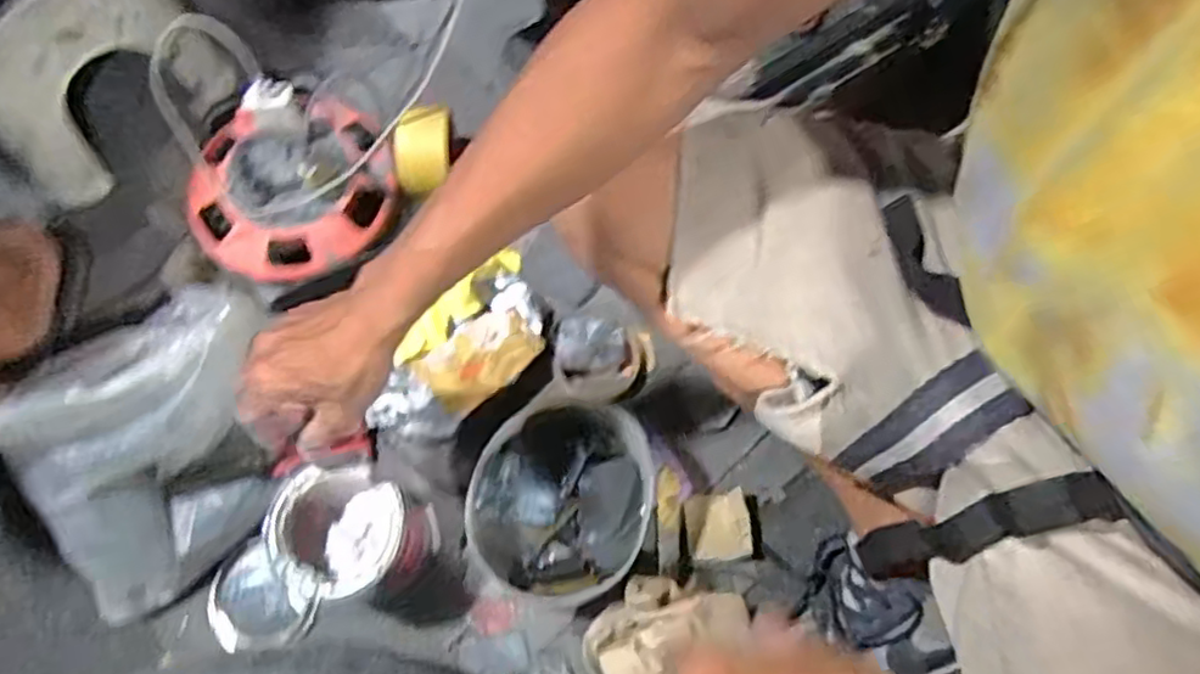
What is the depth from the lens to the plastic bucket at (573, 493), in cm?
67.2
